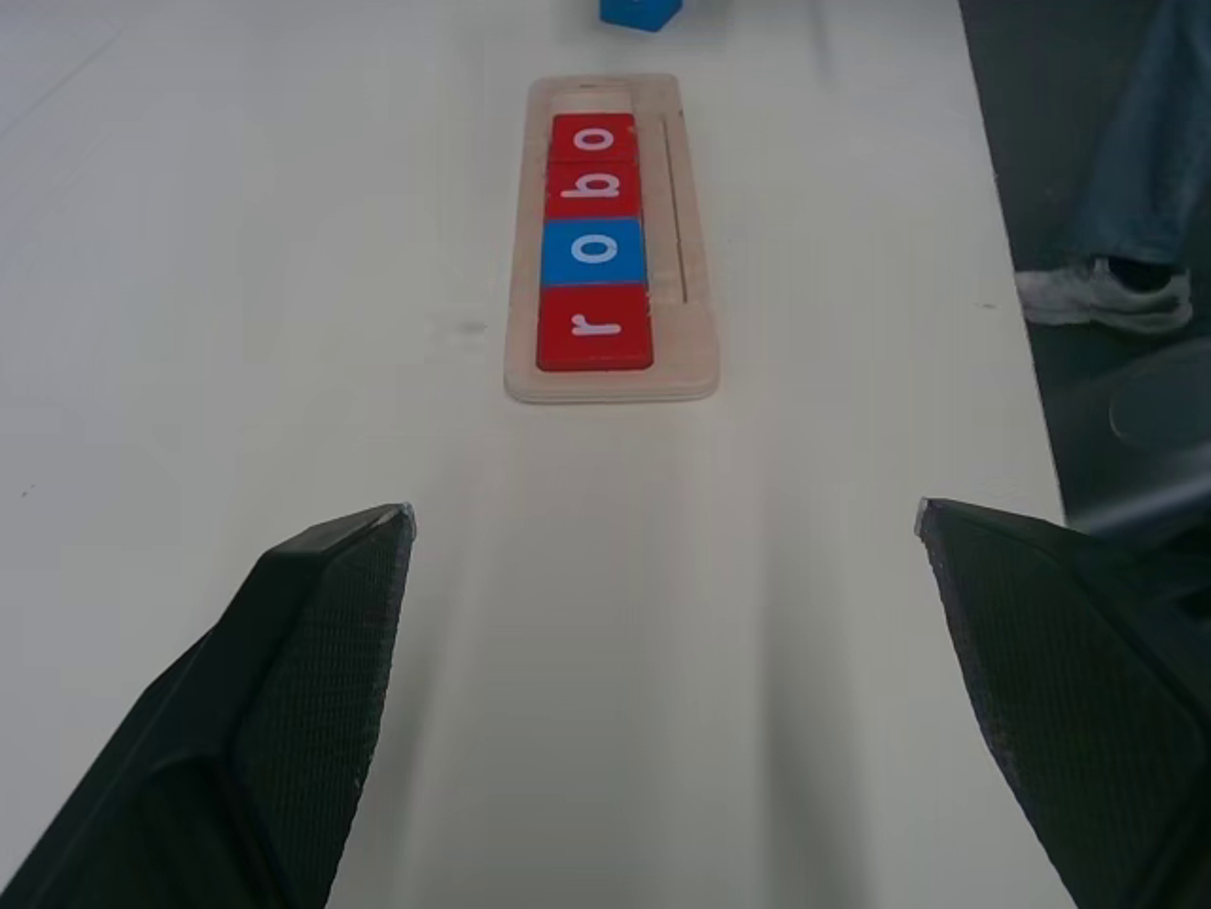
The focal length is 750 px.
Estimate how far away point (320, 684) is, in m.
0.07
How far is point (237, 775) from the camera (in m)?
0.06
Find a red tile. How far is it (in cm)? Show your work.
Pixel: (595, 330)
Edge pixels: (540, 327), (649, 327)
Span in the image = 649 − 540 = 109 px
Actual span ≈ 3.2 cm
Depth = focal length × actual span ÷ span in the image = 750 × 3.2 ÷ 109 = 22.0 cm
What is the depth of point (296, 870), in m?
0.07
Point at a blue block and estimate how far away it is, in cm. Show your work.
Pixel: (591, 250)
Edge pixels: (543, 253), (643, 250)
Span in the image = √((643 − 543)² + (253 − 250)²) = 100 px
Actual span ≈ 3.2 cm
Depth = focal length × actual span ÷ span in the image = 750 × 3.2 ÷ 100 = 24.0 cm
